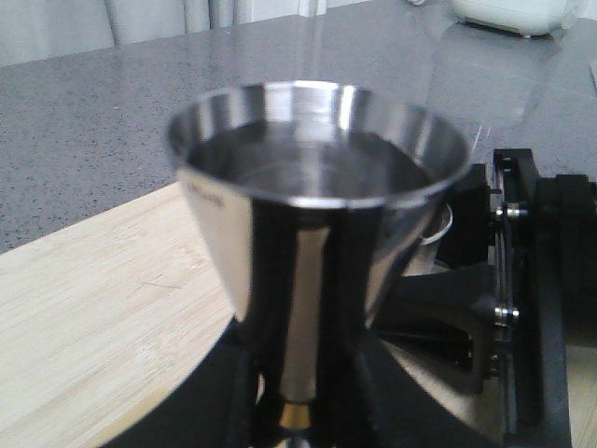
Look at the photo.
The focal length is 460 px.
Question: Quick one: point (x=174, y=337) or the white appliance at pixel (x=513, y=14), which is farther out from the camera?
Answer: the white appliance at pixel (x=513, y=14)

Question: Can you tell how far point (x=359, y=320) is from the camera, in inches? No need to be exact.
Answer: 3 inches

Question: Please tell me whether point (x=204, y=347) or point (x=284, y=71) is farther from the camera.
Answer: point (x=284, y=71)

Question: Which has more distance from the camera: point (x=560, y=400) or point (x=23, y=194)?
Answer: point (x=23, y=194)

